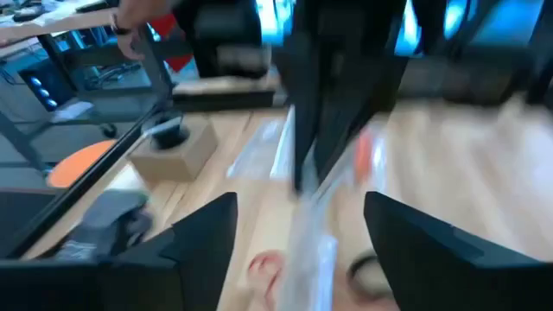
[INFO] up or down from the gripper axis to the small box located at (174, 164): down
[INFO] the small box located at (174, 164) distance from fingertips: 36.1 cm
